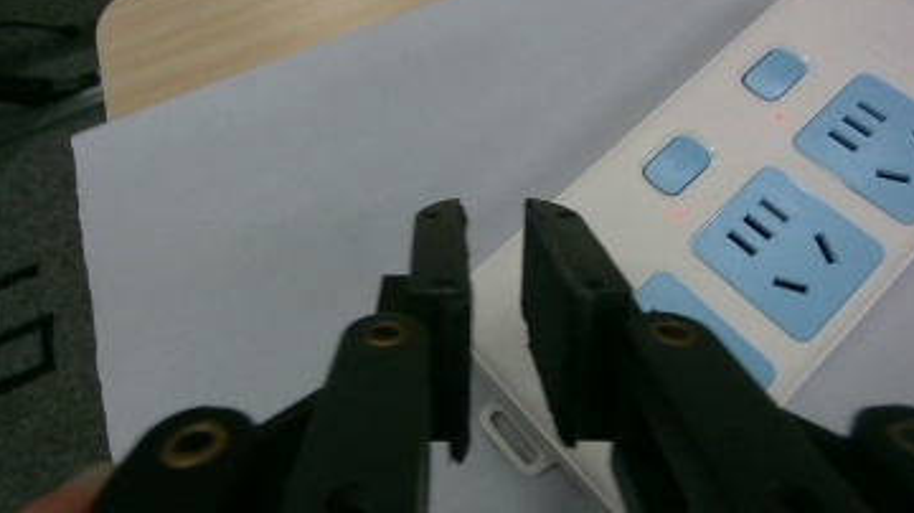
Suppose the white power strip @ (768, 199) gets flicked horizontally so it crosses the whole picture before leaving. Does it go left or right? left
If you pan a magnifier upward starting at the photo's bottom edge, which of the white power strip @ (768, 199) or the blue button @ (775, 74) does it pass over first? the white power strip
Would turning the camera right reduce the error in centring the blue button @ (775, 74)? yes
